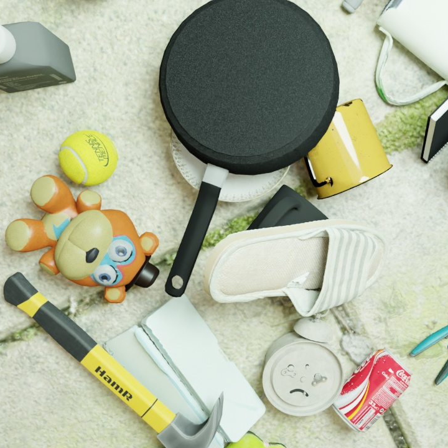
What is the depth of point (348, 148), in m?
0.64
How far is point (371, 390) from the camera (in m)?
0.73
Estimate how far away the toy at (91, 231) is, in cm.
67.9
